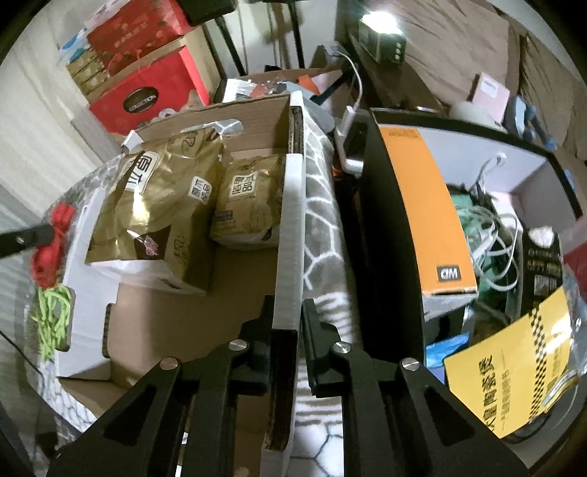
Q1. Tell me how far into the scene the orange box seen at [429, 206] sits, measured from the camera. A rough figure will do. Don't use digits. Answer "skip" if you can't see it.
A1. eleven centimetres

